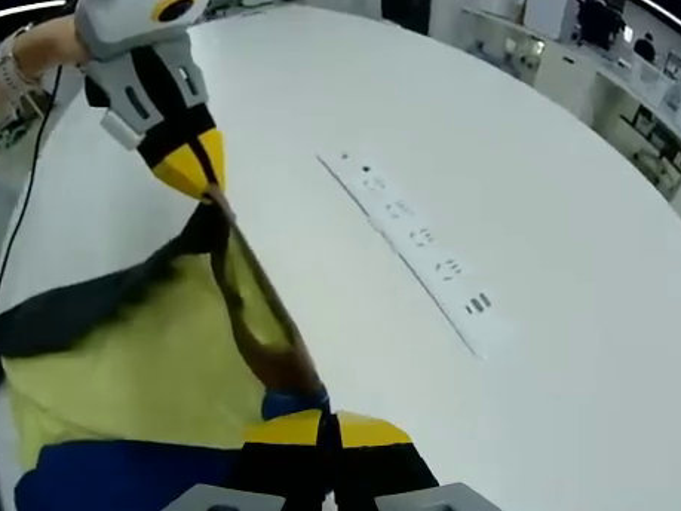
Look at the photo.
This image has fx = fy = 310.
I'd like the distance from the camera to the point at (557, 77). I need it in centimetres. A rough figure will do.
137cm
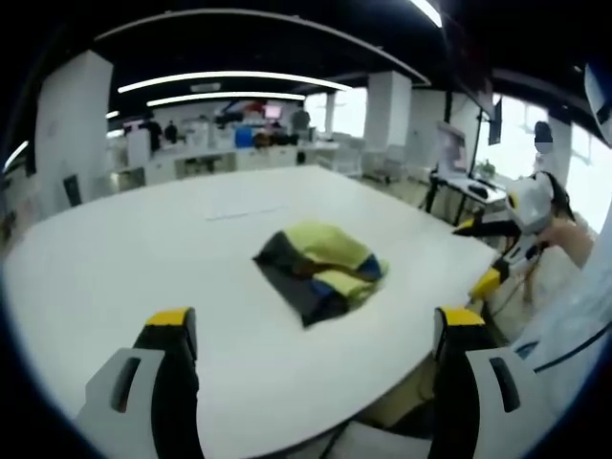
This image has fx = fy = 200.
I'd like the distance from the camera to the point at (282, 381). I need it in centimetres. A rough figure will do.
19cm
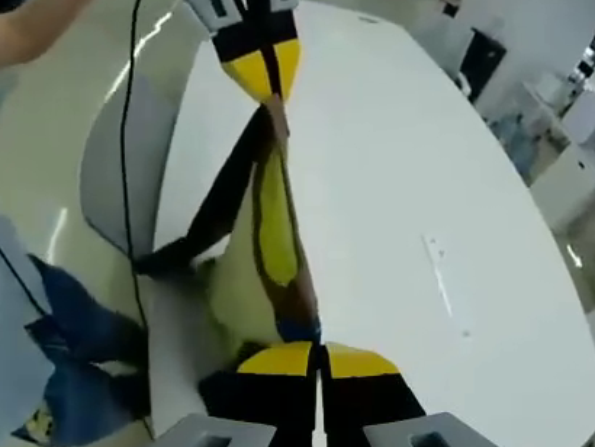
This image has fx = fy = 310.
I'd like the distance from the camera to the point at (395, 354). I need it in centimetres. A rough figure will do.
51cm
